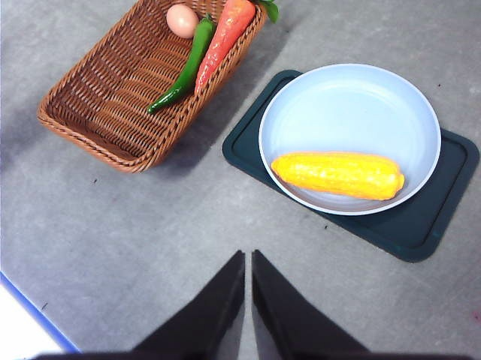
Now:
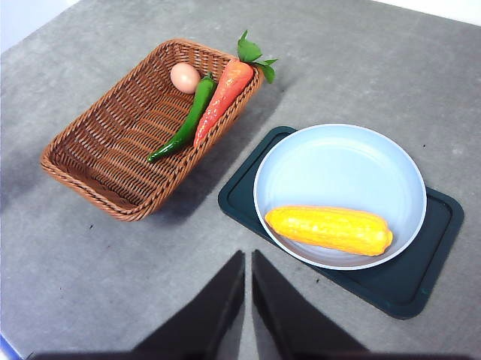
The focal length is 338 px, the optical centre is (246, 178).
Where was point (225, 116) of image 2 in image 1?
[227, 60]
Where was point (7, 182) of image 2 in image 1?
[7, 139]
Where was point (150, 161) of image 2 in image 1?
[150, 112]
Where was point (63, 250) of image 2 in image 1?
[69, 205]
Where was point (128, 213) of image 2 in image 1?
[131, 164]
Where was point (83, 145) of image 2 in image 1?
[80, 98]
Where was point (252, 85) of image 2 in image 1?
[254, 25]
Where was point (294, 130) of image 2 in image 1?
[301, 73]
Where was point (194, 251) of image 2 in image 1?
[200, 202]
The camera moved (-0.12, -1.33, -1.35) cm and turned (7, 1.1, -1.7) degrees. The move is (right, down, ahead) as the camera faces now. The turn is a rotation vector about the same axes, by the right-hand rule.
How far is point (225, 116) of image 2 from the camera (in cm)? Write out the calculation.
Match in image 1: (227, 60)
Lens distortion: small
Corrected for the turn = (227, 60) rotated by (-7, -1.1, 1.7) degrees = (224, 104)
Shift in y = 104 - 116 = -12 px
Pixels from centre = 104 - 178 = -74 px
Depth = (focal length · move down - pixels from centre · move ahead) / shift = (338 · (-1.33) - (-74) · (-1.35)) / (-12) = (-449.54 - 99.9) / (-12) = -549.44 / (-12) = 45.8 cm
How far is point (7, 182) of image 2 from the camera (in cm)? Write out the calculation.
Match in image 1: (7, 139)
Lens distortion: small
Corrected for the turn = (7, 139) rotated by (-7, -1.1, 1.7) degrees = (0, 173)
Shift in y = 173 - 182 = -9 px, too small to triangulate
Estimated depth ≈ 51.8 cm
